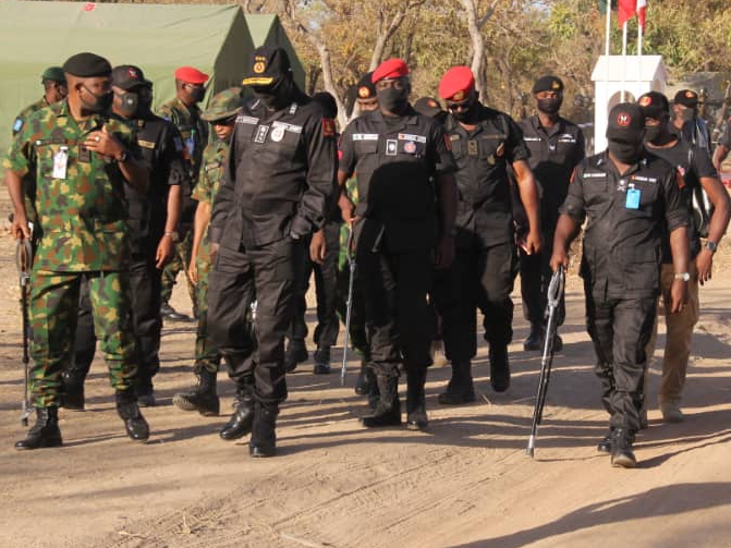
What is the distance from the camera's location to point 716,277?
57.2ft

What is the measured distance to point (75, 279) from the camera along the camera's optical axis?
7639 mm

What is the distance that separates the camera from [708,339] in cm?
1273

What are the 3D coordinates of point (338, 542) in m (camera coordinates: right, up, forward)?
(-0.12, -1.23, 6.44)

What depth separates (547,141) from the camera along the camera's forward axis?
11.3 m

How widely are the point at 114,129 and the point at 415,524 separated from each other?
104 inches

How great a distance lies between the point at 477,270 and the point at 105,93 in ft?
10.0

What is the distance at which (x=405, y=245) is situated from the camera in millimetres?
8299

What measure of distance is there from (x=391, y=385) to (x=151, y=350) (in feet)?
5.23

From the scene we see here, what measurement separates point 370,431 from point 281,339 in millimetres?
1174

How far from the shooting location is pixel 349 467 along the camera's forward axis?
758cm

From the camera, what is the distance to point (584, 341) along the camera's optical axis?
12.1 m

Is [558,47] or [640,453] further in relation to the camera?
[558,47]

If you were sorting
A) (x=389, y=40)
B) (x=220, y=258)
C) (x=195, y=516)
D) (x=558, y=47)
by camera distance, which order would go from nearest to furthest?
1. (x=195, y=516)
2. (x=220, y=258)
3. (x=389, y=40)
4. (x=558, y=47)

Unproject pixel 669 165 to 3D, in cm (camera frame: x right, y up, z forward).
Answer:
(171, 61, 787)

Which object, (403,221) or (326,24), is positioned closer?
(403,221)

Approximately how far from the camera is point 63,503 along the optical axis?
6.68 m

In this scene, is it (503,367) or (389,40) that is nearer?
(503,367)

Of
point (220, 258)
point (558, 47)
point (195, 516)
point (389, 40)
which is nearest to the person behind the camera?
point (195, 516)

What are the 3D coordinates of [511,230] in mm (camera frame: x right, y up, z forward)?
(988, 295, 9495)

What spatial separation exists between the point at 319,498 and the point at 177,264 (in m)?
4.47

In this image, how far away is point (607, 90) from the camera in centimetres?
2565

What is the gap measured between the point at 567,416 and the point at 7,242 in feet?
40.1
